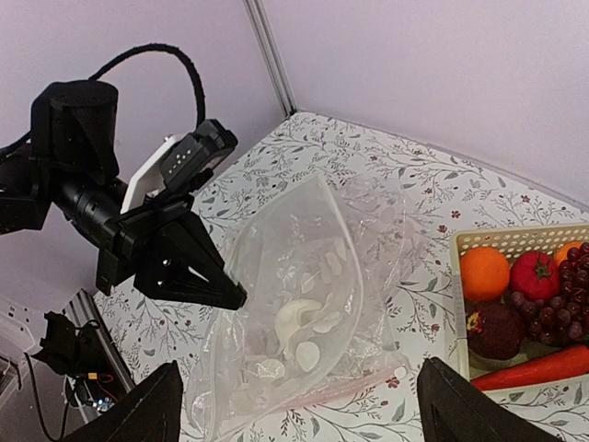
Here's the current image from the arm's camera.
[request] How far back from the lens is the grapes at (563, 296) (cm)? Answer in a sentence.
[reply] Seen from the camera, the grapes at (563, 296) lie at a depth of 27.7 centimetres.
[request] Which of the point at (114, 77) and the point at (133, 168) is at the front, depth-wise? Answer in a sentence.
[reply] Between the point at (114, 77) and the point at (133, 168), the lens is nearest to the point at (114, 77).
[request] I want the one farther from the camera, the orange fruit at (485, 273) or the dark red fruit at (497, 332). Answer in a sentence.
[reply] When the orange fruit at (485, 273) and the dark red fruit at (497, 332) are compared by camera distance, the farther is the orange fruit.
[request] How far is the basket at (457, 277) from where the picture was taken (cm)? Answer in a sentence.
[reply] The basket at (457, 277) lies at roughly 33.2 centimetres from the camera.
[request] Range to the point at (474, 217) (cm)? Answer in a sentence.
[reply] Seen from the camera, the point at (474, 217) lies at a depth of 46.9 centimetres.
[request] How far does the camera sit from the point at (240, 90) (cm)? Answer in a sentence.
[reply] Along the camera's viewing axis, the point at (240, 90) is 74.3 centimetres out.
